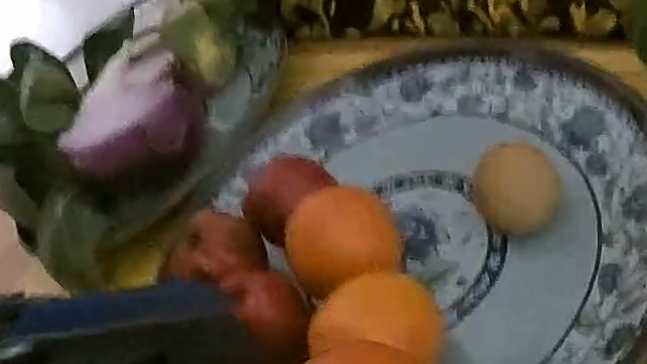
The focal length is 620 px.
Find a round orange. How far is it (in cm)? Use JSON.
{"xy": [342, 233], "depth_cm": 16.9}
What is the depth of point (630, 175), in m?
0.172
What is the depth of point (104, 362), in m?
0.106
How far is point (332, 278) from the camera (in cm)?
17.0
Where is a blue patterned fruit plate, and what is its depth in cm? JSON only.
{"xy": [554, 320], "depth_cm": 16.0}
